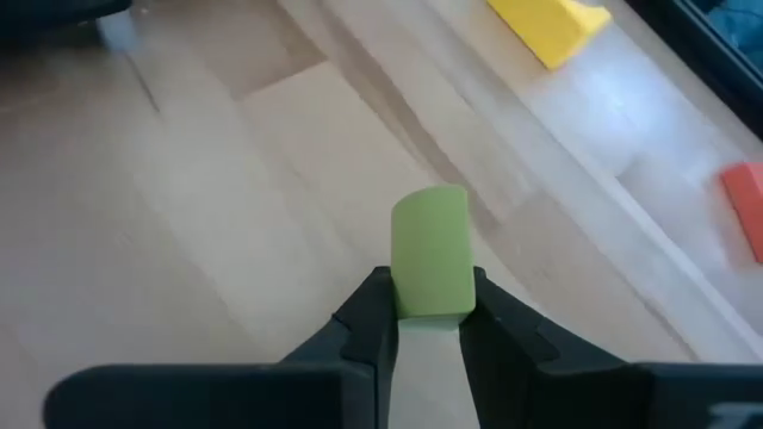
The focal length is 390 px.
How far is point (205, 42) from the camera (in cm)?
15.4
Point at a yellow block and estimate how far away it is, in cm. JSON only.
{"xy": [554, 24], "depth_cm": 20.8}
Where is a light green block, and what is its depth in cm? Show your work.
Pixel: (433, 260)
Edge pixels: (427, 189), (435, 318)
Size in pixels = √((435 - 427)² + (318 - 189)²) = 129 px
True size ≈ 3.1 cm
Depth = focal length · true size / size in pixels = 390 · 3.1 / 129 = 9.4 cm
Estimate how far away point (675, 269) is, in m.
0.196
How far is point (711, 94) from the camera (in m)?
0.277
